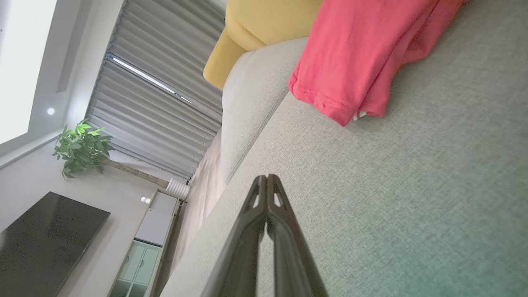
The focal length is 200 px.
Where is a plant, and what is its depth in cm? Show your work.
Position in the image: (83, 147)
Endpoints: (54, 153), (108, 143)
Size in pixels = √((108 − 54)² + (153 − 143)²) = 55 px
Physical size ≈ 75.7 cm
Depth = focal length × physical size / size in pixels = 200 × 75.7 / 55 = 275.3 cm
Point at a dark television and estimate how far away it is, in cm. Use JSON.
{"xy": [46, 239], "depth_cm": 191.1}
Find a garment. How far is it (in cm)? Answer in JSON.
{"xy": [373, 35], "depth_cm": 16.4}
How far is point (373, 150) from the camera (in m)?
0.16
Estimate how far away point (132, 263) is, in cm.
200.5
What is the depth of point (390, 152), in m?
0.15
